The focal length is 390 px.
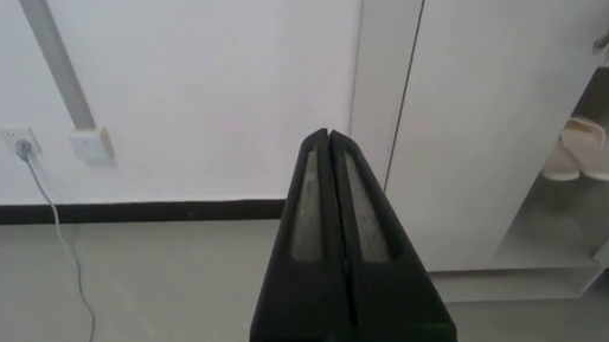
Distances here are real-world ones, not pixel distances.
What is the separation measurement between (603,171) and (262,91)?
0.62 metres

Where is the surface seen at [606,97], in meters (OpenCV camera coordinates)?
(0.576, -0.141, 0.737)

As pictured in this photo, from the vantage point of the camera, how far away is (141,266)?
0.87 metres

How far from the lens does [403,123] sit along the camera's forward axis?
50.2 cm

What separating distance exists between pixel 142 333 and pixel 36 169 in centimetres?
42.8

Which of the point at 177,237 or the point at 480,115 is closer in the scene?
the point at 480,115

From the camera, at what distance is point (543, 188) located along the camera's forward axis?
889 mm

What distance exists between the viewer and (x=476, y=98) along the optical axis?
0.49 m

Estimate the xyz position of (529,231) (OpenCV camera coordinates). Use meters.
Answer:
(0.475, 0.128, 0.826)

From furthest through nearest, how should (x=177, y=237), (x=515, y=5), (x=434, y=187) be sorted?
(x=177, y=237) → (x=434, y=187) → (x=515, y=5)

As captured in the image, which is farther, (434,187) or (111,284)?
(111,284)

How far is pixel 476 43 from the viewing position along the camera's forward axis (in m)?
0.44

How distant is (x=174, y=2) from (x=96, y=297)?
630mm

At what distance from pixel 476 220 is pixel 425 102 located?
284 millimetres

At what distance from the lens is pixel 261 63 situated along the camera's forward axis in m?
0.72

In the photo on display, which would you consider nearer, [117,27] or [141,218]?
[117,27]

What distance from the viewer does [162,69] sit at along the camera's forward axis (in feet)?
2.32

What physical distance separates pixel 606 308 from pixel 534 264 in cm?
26.7

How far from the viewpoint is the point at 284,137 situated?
826 mm

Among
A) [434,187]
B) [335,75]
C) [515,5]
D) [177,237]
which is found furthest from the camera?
[177,237]

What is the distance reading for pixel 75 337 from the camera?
0.77 m

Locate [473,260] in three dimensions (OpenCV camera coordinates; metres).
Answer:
(0.324, 0.174, 0.752)

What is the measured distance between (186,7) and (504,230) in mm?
674
